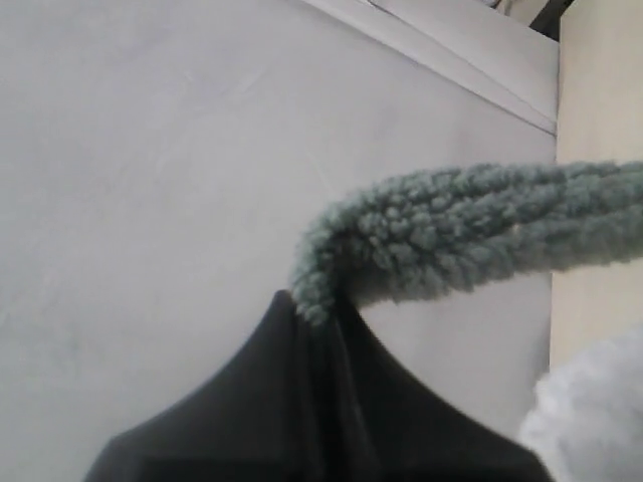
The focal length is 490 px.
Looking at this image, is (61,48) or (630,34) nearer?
(61,48)

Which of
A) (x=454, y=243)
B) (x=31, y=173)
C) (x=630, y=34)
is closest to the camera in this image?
(x=454, y=243)

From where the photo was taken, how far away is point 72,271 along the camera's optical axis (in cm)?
39.2

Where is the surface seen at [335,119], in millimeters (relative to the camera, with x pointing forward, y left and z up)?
(532, -17, 106)

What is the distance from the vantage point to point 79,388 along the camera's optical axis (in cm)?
35.9

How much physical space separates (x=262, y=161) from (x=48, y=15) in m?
0.25

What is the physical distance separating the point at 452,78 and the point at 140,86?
14.19 inches

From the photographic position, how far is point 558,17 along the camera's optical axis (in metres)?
0.74

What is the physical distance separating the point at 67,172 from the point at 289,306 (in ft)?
1.27

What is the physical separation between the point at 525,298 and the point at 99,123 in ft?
1.45

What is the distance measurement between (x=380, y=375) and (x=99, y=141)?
0.43 metres

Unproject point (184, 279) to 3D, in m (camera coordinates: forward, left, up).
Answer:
(0.413, 0.113, -0.051)

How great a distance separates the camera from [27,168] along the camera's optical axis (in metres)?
0.42

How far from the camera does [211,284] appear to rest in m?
0.42

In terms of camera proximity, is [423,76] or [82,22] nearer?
[82,22]

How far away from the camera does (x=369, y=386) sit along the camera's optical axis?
7.6 cm

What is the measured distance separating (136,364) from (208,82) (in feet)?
0.93

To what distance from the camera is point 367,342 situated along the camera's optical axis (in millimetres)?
91

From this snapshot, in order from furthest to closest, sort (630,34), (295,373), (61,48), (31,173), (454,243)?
(630,34) > (61,48) > (31,173) > (454,243) > (295,373)

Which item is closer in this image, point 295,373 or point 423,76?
point 295,373

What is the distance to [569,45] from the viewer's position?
663mm

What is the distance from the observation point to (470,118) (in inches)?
23.15

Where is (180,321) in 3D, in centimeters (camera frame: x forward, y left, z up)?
(39.8, 11.1, -8.3)
